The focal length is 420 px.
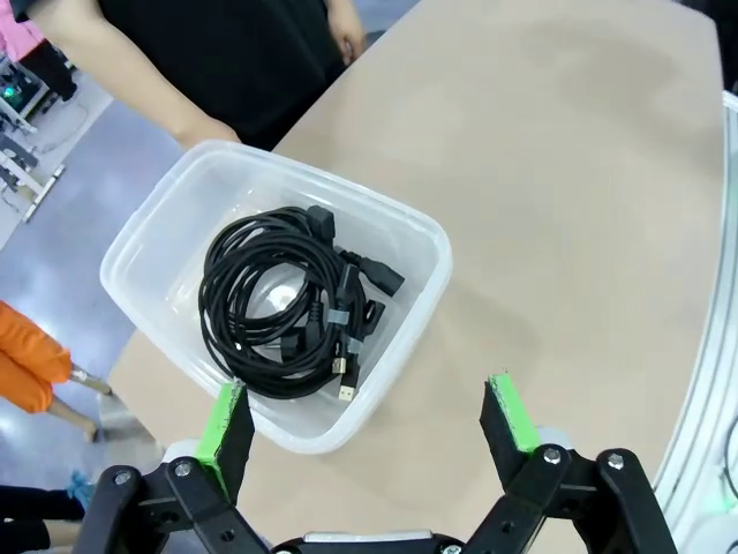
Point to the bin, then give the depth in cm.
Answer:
(397, 347), 29.3 cm

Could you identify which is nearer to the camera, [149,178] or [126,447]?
[126,447]

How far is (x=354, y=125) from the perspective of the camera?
0.56 metres

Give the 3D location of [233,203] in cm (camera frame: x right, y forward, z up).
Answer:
(-17.1, 50.5, 10.1)

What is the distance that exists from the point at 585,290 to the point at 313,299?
276 mm

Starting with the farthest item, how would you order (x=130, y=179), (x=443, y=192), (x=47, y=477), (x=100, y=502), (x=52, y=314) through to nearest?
(x=130, y=179), (x=52, y=314), (x=47, y=477), (x=443, y=192), (x=100, y=502)

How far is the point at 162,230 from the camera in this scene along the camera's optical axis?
1.442 ft

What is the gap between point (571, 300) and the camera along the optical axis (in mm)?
392

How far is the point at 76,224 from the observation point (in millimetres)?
2033

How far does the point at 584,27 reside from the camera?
1.915 feet

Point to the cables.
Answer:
(294, 306)

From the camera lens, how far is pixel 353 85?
602mm

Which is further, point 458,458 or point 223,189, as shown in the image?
point 223,189

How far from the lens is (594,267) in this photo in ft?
1.32

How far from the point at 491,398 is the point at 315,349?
250mm

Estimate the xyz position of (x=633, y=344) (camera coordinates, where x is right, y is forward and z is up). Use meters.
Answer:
(0.265, 0.358, -0.061)

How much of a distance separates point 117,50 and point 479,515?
693 mm

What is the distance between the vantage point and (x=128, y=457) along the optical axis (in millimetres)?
1350

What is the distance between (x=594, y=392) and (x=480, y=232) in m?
0.21
